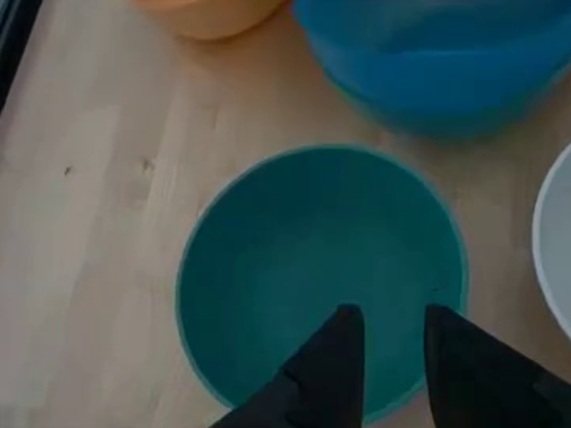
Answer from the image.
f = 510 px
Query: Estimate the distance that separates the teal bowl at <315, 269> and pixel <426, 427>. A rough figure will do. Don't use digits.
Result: one hundred fourteen millimetres
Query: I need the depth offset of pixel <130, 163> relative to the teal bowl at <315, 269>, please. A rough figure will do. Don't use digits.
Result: one hundred five millimetres
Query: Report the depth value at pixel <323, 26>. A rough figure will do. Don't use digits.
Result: three hundred nineteen millimetres
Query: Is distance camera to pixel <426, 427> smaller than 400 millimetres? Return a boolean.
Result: true
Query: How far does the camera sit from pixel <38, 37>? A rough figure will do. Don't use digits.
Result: five hundred twenty-three millimetres
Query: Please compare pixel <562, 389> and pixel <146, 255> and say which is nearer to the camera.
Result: pixel <562, 389>
